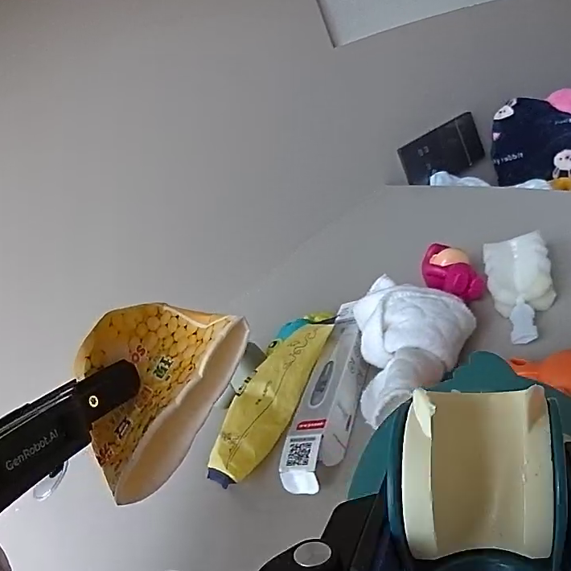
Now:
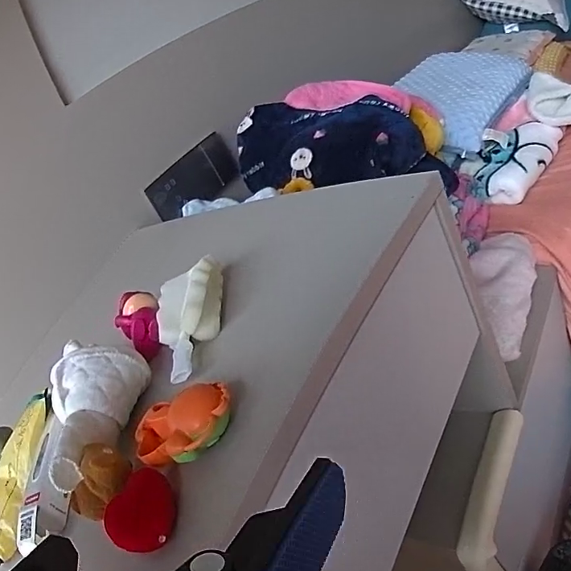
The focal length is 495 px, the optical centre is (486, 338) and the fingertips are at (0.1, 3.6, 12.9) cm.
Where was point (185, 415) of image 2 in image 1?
[563, 375]
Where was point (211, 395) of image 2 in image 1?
out of view
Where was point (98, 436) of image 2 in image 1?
[433, 376]
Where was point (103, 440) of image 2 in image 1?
[433, 380]
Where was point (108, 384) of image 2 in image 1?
[447, 328]
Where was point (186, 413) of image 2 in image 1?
[564, 374]
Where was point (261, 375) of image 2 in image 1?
out of view
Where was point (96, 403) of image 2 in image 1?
[434, 344]
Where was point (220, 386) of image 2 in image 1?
out of view
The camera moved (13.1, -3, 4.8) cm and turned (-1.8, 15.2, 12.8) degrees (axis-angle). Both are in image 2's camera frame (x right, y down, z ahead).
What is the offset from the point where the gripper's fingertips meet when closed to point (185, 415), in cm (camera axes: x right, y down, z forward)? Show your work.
Match in image 1: (563, 375)
Lens distortion: too large to triangulate
Depth by eye ≈ 21.7 cm
Right of the camera ≈ -15.4 cm
Down from the camera ≈ 4.0 cm
From the fingertips = (right, down, depth) − fingertips = (-15.4, 4.0, 21.7) − (0.1, 3.6, 12.9) = (-15.5, 0.4, 8.8) cm
Between the fingers? no
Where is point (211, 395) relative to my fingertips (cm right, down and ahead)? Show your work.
Match in image 1: out of view, so can't triangulate
Depth by eye ≈ 22.7 cm
Right of the camera ≈ -14.3 cm
Down from the camera ≈ 3.0 cm
From the fingertips = (right, down, depth) − fingertips = (-14.3, 3.0, 22.7) − (0.1, 3.6, 12.9) = (-14.4, -0.6, 9.8) cm
Between the fingers? no
